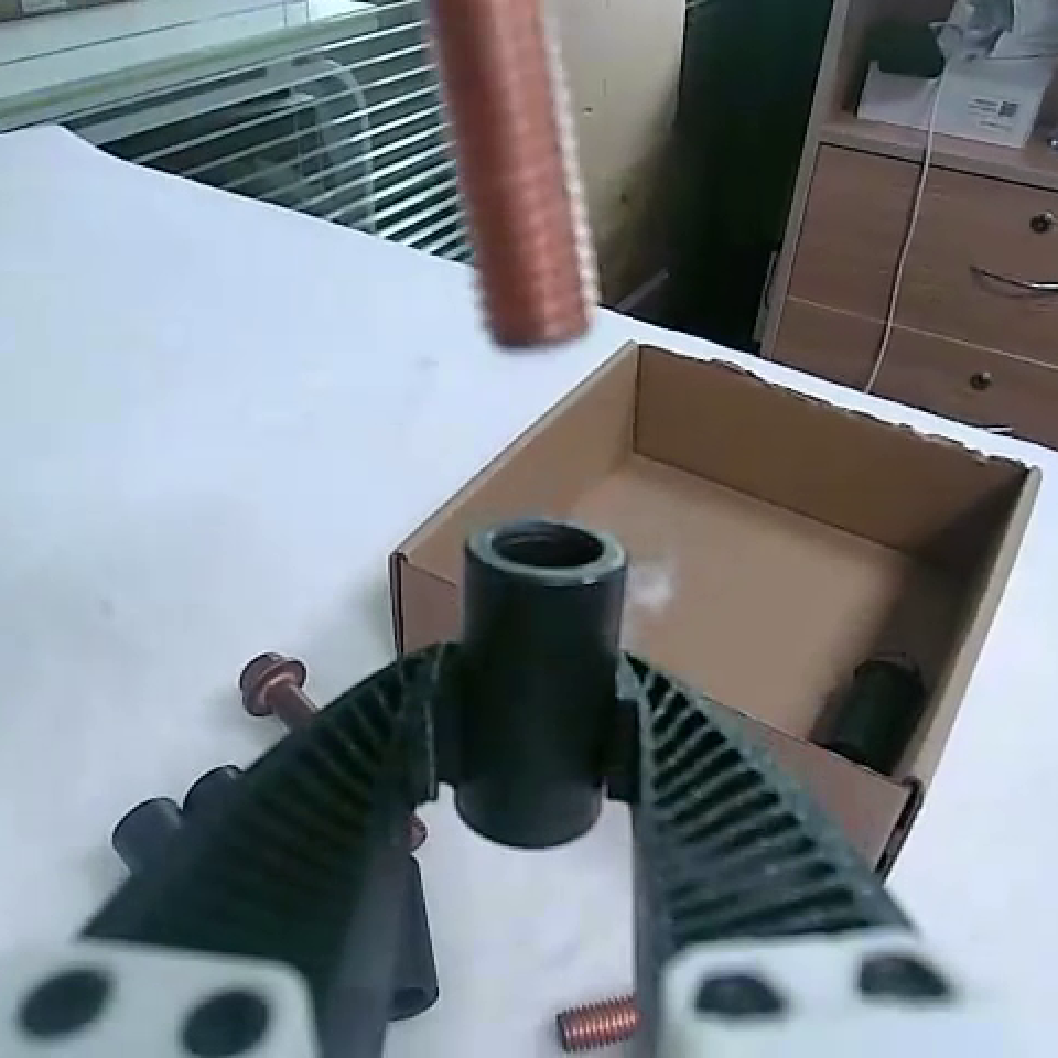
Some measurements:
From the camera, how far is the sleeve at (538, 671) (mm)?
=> 119
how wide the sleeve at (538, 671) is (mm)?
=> 20
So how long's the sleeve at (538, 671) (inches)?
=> 1.7
